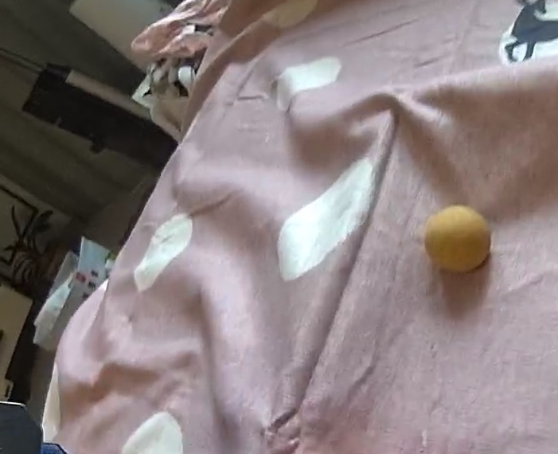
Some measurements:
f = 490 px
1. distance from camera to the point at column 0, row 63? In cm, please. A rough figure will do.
approximately 154 cm
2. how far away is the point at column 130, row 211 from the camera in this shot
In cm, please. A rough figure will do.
approximately 187 cm
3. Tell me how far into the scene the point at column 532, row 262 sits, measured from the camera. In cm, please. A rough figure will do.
approximately 17 cm
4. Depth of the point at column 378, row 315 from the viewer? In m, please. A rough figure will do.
approximately 0.19 m
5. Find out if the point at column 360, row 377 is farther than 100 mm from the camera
yes
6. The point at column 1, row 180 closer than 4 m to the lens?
yes
